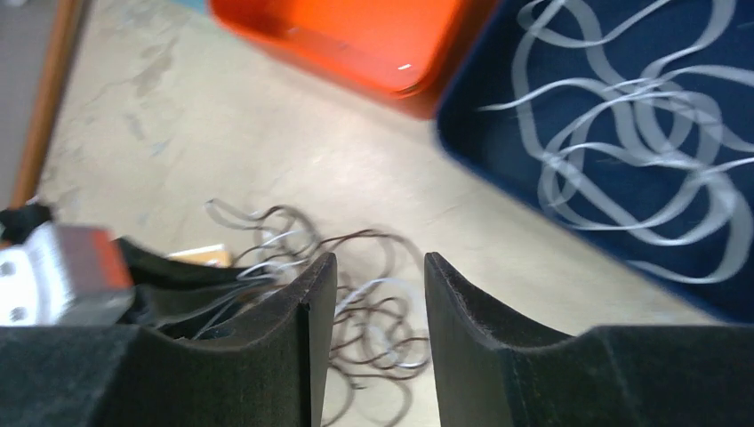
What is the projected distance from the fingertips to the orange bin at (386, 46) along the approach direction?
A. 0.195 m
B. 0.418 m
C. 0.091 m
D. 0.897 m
A
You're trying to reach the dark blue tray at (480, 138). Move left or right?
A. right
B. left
A
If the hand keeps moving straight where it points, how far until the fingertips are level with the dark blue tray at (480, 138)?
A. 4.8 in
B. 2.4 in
A
